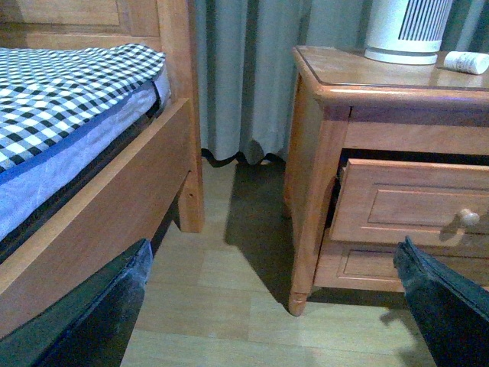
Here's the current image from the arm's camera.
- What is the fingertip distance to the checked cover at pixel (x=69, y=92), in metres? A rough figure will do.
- 0.33 m.
